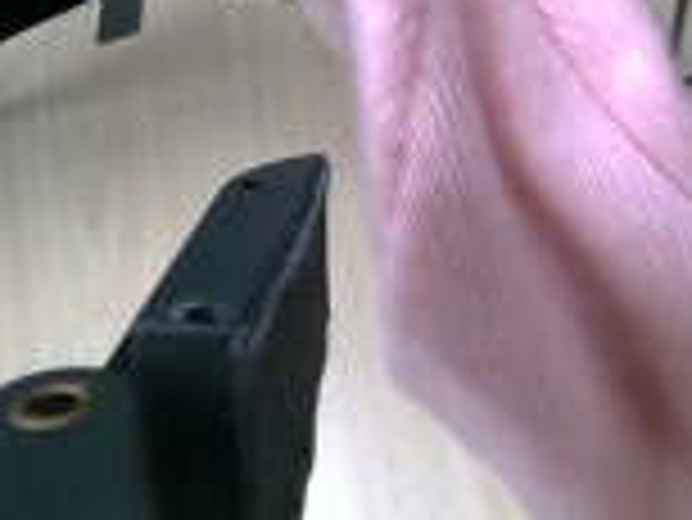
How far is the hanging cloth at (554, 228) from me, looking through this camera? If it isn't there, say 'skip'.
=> The camera is 0.138 m from the hanging cloth at (554, 228).
